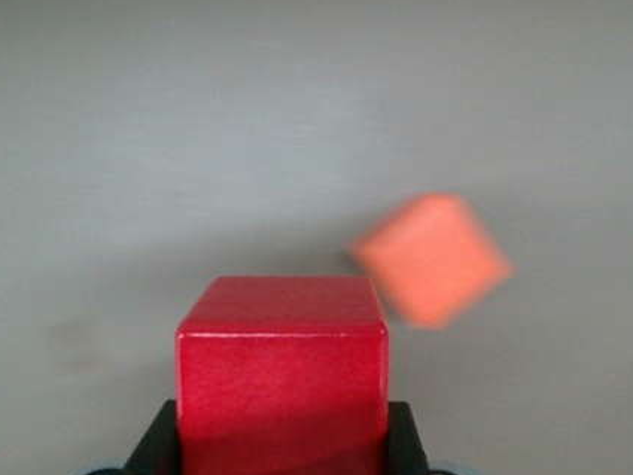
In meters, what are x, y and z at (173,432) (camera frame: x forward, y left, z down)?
(0.143, 0.035, 0.047)

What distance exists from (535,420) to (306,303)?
246 millimetres

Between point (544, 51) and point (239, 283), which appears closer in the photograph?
point (239, 283)

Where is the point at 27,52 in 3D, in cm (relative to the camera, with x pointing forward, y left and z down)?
(30.6, 15.6, -10.0)

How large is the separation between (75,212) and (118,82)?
0.074 m

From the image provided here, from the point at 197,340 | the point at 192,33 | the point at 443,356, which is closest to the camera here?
the point at 197,340

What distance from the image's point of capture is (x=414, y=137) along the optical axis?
0.326 m

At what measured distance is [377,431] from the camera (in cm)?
14.1

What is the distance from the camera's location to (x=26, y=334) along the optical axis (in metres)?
0.318

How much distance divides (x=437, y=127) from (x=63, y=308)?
0.759ft

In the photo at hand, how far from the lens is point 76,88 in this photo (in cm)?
31.0

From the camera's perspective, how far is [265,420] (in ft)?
0.461

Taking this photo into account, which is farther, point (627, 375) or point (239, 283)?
point (627, 375)

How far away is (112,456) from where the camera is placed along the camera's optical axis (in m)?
0.326

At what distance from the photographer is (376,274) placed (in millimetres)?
295

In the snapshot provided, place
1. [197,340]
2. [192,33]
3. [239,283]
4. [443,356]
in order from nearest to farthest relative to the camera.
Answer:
[197,340] → [239,283] → [192,33] → [443,356]

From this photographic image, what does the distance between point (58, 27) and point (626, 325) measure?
36.7 cm

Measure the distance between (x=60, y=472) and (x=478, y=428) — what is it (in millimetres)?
239

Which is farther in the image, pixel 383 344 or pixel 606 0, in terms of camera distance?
pixel 606 0

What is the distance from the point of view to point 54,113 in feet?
1.017

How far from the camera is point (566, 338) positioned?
342 millimetres

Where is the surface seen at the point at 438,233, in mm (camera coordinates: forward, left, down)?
(284, -60, -2)

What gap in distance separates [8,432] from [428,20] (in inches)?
12.90
